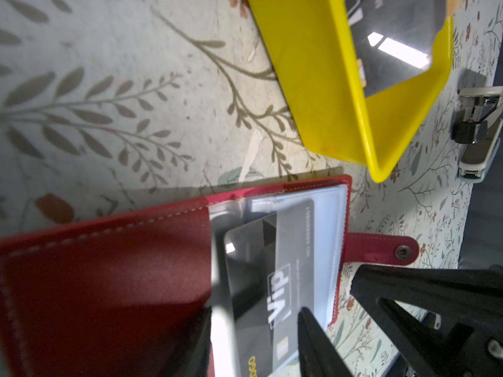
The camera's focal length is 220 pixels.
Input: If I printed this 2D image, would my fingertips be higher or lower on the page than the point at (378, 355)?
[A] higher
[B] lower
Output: [A] higher
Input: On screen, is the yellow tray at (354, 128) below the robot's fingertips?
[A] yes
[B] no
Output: [B] no
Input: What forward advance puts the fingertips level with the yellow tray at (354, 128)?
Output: 0.019 meters
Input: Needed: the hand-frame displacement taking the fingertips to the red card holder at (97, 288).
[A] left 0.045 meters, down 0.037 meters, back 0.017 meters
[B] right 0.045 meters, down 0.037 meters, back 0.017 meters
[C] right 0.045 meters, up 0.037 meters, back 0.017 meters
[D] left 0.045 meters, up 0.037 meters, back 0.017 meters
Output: [D] left 0.045 meters, up 0.037 meters, back 0.017 meters
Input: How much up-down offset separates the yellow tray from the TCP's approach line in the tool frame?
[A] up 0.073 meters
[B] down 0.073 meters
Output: [A] up 0.073 meters
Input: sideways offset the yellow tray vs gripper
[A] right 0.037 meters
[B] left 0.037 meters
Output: [A] right 0.037 meters
